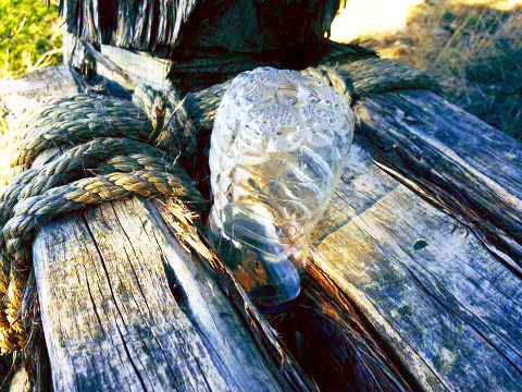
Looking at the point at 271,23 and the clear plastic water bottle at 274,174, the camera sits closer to the clear plastic water bottle at 274,174.
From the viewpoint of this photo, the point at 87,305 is 0.312 m away.
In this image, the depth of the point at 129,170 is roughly 0.365 m.
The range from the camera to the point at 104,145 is 0.367 m.
